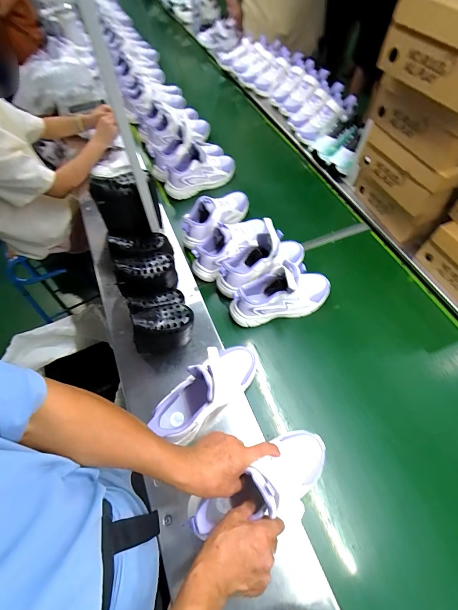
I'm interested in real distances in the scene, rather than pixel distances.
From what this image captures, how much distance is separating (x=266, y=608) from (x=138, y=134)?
138.7 cm

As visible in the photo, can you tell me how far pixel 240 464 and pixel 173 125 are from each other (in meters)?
1.064

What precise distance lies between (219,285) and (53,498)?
1.863ft

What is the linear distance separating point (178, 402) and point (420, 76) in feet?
2.571

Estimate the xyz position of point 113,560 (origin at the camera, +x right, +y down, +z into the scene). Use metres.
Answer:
(-0.131, 0.290, 0.320)

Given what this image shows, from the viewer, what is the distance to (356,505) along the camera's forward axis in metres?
0.634

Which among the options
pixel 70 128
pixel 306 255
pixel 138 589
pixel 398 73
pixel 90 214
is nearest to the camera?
pixel 138 589

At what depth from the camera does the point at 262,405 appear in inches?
23.70

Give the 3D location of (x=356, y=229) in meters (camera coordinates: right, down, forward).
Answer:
(0.388, -0.231, 0.861)

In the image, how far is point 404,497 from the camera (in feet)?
2.020

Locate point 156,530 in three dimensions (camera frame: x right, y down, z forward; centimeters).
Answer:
(-11.4, 35.4, 44.2)

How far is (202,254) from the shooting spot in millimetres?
713

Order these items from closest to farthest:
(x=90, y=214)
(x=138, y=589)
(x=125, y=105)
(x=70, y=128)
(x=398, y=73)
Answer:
(x=138, y=589), (x=398, y=73), (x=90, y=214), (x=70, y=128), (x=125, y=105)

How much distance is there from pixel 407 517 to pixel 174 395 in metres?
0.573

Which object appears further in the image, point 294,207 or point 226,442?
point 294,207

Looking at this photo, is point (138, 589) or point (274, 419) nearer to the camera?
point (138, 589)

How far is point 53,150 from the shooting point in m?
1.463

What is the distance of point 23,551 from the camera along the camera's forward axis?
208 millimetres

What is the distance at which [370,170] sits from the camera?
787 mm

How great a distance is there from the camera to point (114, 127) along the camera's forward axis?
37.69 inches

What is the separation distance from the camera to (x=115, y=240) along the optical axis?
2.291 ft

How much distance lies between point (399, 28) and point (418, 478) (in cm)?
88.8

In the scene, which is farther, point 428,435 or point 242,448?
point 428,435
